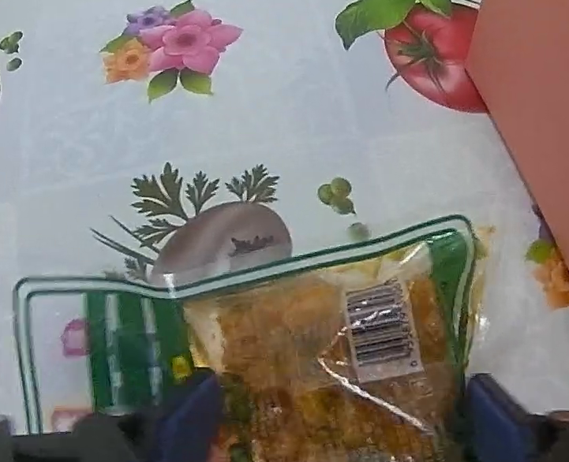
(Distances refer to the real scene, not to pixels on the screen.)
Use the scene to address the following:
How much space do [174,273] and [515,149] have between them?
0.418 feet

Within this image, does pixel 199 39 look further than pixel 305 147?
Yes

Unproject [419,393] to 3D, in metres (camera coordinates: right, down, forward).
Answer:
(0.038, 0.046, 0.160)

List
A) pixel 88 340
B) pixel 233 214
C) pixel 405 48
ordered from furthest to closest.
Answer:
pixel 405 48 > pixel 233 214 > pixel 88 340

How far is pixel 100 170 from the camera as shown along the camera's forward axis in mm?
206

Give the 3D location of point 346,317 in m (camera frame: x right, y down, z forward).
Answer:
(0.017, 0.025, 0.168)

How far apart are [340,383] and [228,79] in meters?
0.127

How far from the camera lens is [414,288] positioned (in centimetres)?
16.9

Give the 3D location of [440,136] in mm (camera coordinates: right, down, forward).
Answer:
(58, -35, 213)

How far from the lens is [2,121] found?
0.220m

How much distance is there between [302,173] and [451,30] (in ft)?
0.344

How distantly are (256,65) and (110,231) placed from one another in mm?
90

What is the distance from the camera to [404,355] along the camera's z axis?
163mm

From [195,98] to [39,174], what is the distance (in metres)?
0.066

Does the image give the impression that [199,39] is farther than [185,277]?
Yes

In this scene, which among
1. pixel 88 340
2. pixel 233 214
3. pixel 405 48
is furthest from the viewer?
pixel 405 48

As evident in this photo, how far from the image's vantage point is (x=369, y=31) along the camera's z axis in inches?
9.56

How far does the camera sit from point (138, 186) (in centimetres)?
20.2

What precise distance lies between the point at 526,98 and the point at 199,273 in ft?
0.407

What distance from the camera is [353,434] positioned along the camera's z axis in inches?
6.18

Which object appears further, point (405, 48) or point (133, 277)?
point (405, 48)

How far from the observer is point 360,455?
15.4 centimetres

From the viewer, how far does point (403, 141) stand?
0.696 feet
